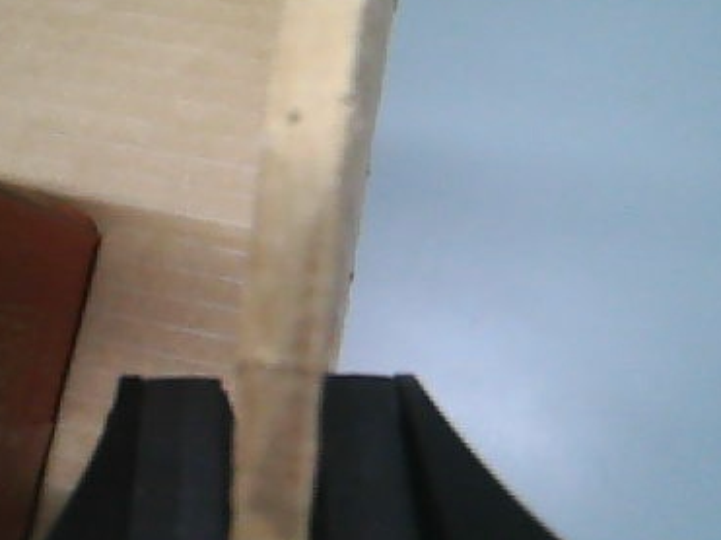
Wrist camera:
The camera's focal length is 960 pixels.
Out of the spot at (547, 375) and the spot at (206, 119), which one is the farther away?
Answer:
spot at (547, 375)
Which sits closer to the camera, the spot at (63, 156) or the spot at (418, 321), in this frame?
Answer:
spot at (63, 156)
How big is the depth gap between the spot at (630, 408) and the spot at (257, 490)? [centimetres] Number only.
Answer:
110.6
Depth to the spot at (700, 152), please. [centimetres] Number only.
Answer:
113.1
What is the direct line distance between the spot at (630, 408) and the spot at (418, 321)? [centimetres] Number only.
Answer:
29.3
